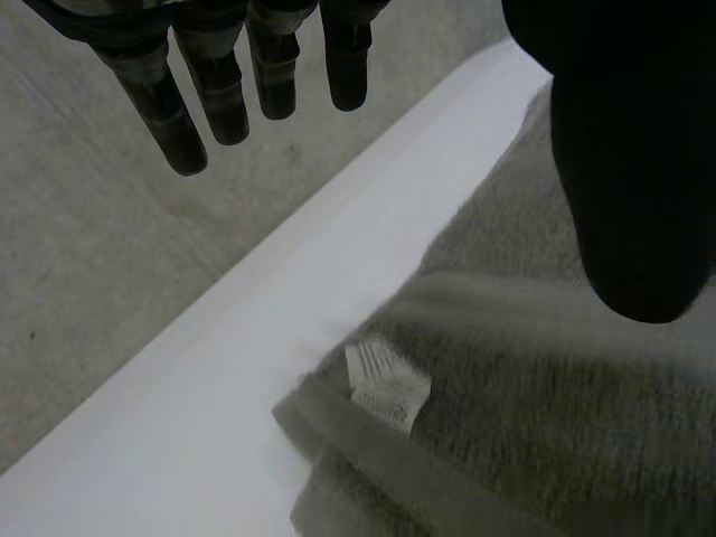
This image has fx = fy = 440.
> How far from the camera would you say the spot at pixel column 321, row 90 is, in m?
0.702 metres
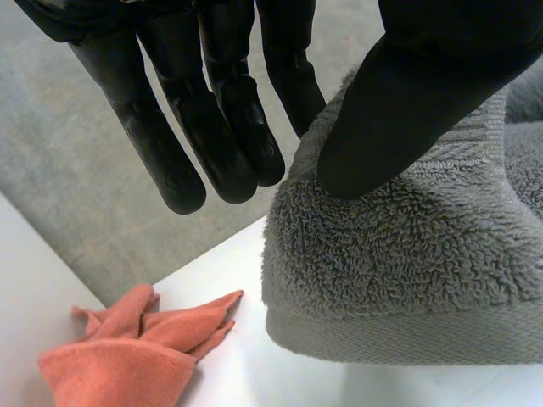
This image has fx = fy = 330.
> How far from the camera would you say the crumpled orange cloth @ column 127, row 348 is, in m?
0.330 metres
